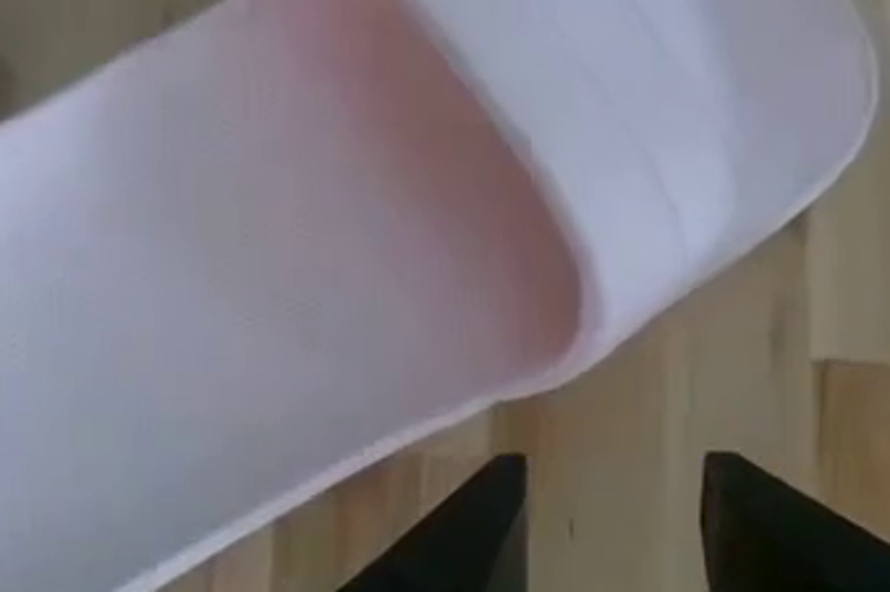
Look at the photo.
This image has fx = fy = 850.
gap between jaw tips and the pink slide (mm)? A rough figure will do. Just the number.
77

